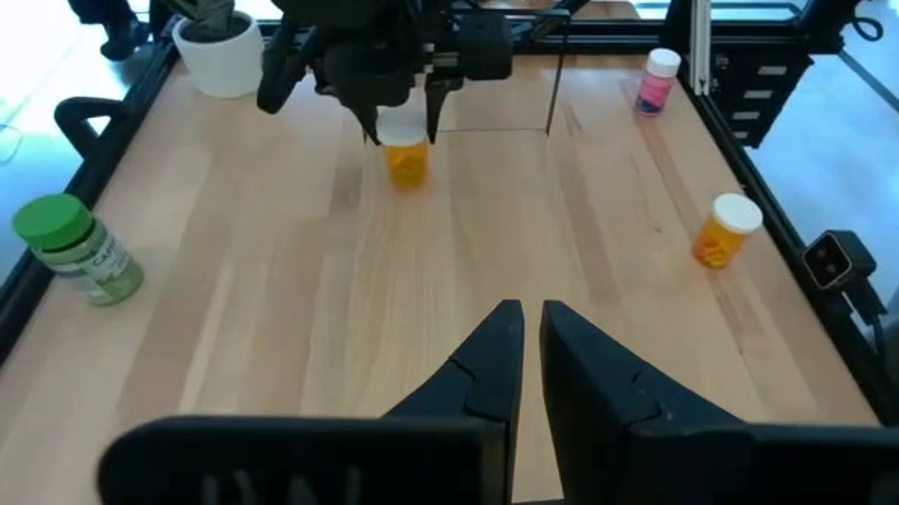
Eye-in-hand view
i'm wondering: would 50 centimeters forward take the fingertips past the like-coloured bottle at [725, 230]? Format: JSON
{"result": true}
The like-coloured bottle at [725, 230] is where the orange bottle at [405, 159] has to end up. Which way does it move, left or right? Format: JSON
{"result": "right"}
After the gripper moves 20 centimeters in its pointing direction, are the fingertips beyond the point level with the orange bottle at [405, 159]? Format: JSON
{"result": false}
